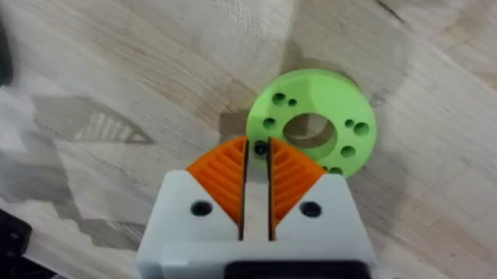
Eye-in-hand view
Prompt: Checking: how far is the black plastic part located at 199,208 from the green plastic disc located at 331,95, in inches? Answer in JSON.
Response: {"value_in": 4.4}

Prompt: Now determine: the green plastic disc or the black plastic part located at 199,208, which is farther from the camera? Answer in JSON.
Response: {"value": "green plastic disc"}

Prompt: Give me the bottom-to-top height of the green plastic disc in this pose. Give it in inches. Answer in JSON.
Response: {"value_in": 1.1}

